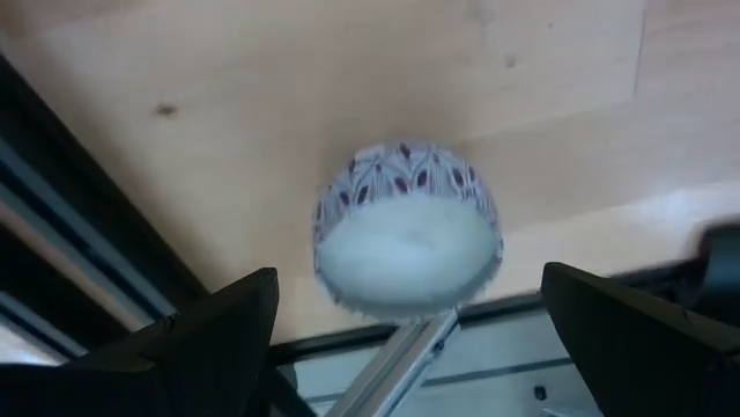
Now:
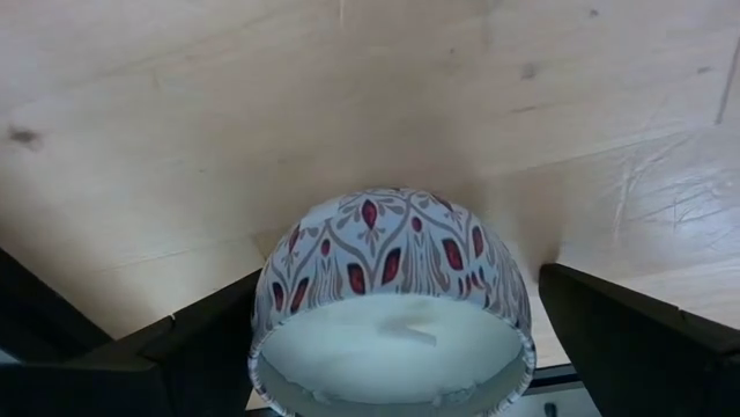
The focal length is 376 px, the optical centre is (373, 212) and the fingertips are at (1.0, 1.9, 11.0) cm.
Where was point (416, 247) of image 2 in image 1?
[436, 170]
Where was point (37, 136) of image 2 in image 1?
[176, 109]
